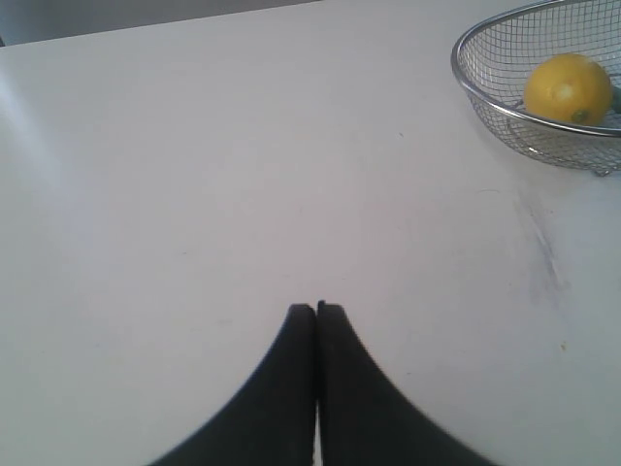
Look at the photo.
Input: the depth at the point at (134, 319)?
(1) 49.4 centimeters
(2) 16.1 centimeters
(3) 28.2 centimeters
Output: 3
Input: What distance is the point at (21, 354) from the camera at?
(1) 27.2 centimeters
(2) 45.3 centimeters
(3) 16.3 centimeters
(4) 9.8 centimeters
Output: 1
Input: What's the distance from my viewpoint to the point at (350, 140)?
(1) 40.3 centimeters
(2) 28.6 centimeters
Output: 1
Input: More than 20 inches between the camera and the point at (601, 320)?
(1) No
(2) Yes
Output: 1
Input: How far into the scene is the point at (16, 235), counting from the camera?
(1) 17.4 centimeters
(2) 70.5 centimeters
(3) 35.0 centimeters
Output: 3
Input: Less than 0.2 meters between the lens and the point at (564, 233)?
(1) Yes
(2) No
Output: 2
